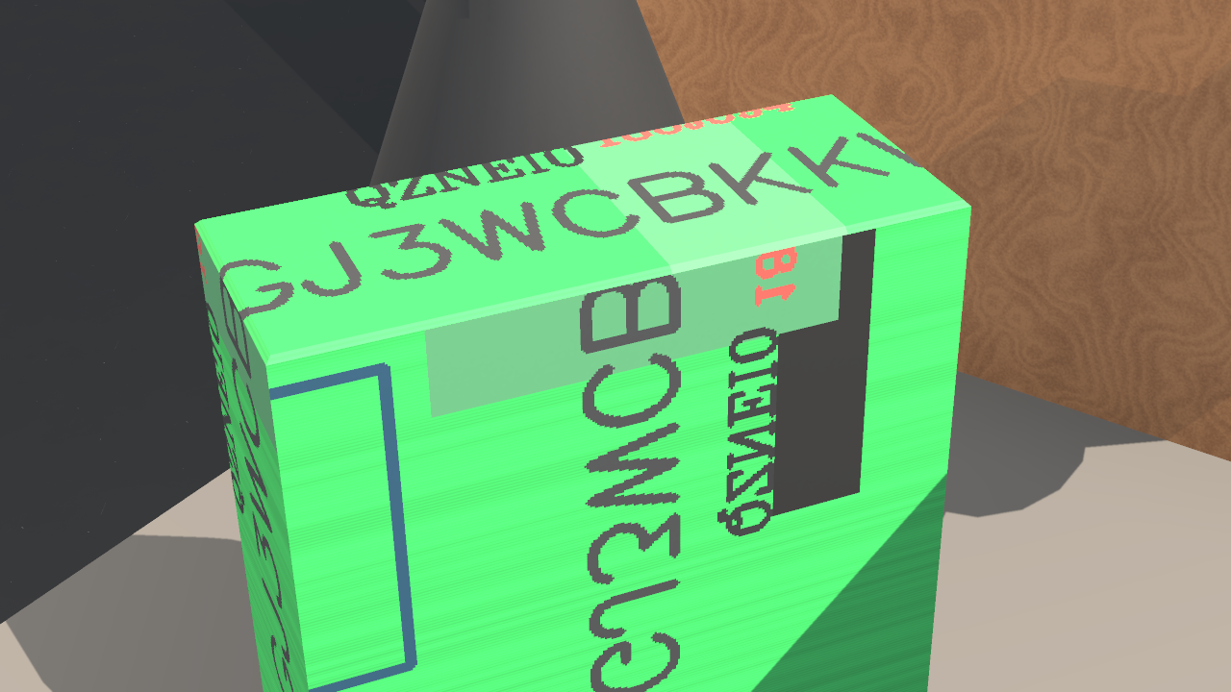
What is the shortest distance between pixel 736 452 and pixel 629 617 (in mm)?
27

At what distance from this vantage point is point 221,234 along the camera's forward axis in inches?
9.55

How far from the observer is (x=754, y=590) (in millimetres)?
266

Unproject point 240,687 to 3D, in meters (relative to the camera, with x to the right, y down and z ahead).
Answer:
(-0.084, 0.076, 0.436)

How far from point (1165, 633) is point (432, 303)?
273 mm

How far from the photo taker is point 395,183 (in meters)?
0.254

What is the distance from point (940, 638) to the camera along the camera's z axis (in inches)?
17.55

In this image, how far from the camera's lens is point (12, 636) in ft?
1.482

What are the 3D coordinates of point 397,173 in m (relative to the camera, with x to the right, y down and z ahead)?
(-0.035, -0.028, 0.318)

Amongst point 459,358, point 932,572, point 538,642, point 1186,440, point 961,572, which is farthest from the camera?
point 1186,440

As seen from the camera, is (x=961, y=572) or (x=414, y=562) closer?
(x=414, y=562)

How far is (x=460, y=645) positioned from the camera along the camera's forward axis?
0.250 m

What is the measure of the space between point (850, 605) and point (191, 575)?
0.238 meters

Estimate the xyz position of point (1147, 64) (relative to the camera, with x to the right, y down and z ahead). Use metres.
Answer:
(0.127, -0.067, 0.467)

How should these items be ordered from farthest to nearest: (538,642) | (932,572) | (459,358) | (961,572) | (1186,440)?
(1186,440), (961,572), (932,572), (538,642), (459,358)

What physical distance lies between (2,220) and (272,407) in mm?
2043

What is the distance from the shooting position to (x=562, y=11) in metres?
0.301

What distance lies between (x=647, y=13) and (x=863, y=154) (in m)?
0.299

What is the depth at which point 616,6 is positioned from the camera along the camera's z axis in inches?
12.11

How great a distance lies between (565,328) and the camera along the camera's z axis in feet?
0.760

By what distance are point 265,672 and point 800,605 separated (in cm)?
7.7

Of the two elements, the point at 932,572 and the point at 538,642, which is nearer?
the point at 538,642

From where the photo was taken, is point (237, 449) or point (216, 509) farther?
point (216, 509)
